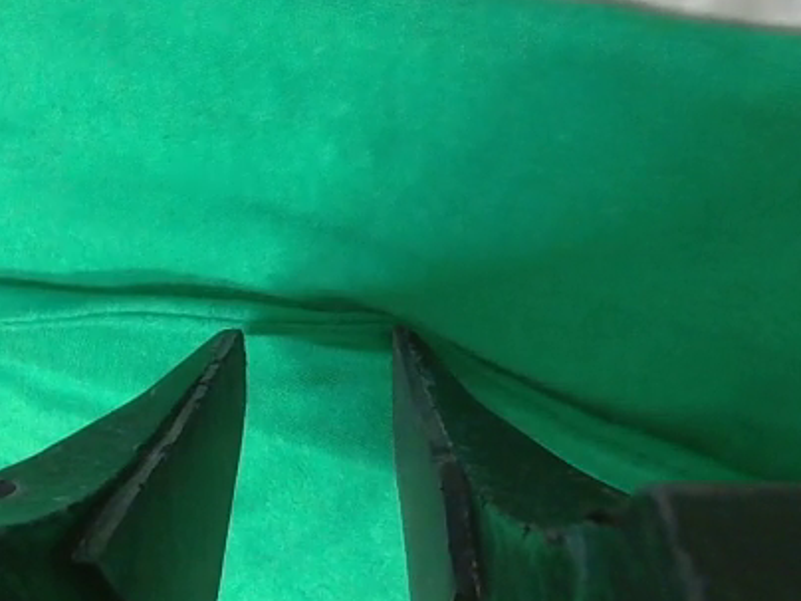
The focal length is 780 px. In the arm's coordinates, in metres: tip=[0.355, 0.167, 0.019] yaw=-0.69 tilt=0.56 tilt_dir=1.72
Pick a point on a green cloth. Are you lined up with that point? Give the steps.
Green cloth: at (0, 173)
Going straight down, the gripper lands at: (321, 345)
Offset right in the image ≈ -0.077 m
Offset up in the image ≈ 0.022 m
Image right, in the arm's axes = (cos(yaw), sin(yaw)) = (cos(-0.69), sin(-0.69)) = (0.771, -0.637)
Image up, in the arm's axes = (-sin(yaw), cos(yaw)) = (0.637, 0.771)
Move = offset right × image right + offset up × image up = -0.077 × (0.771, -0.637) + 0.022 × (0.637, 0.771) = (-0.045, 0.066) m
New position = tip + move = (0.355, 0.167) + (-0.045, 0.066) = (0.310, 0.233) m
Distance to move = √((-0.045)² + 0.066²) = 0.080 m
Lined up (within 0.02 m)? 0.080 ≥ 0.02, so no
